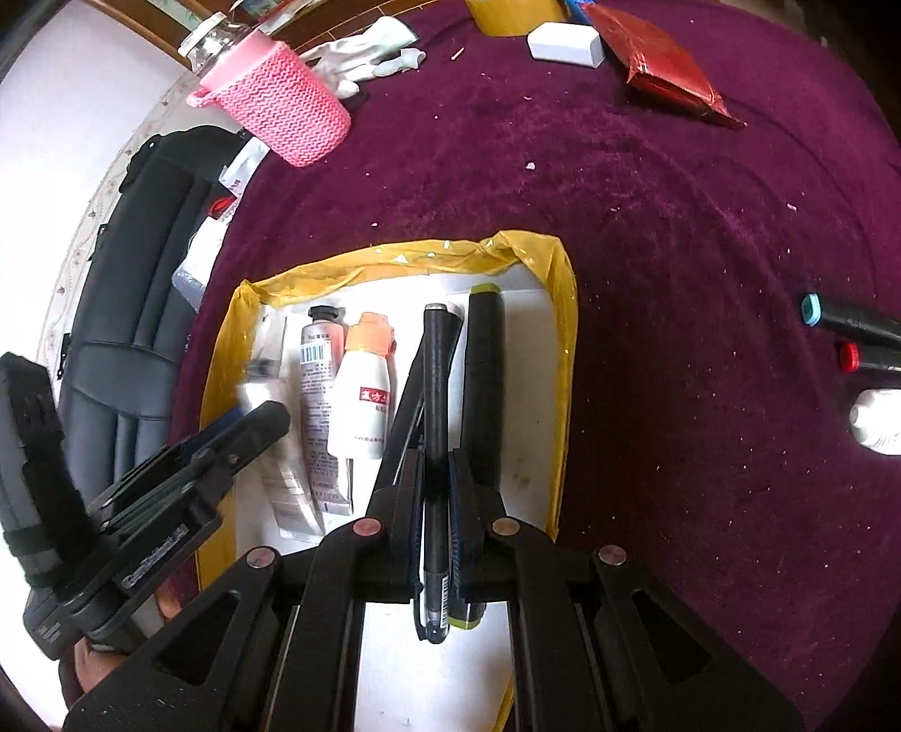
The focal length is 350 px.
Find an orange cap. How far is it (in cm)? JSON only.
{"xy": [371, 335], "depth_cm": 16.4}
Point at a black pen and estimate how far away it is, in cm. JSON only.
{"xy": [436, 394], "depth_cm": 12.8}
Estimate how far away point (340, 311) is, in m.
0.180
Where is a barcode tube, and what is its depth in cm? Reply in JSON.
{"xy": [318, 382], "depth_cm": 17.6}
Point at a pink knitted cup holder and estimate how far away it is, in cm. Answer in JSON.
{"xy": [282, 107], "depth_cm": 20.5}
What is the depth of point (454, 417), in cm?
15.0
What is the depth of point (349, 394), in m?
0.153
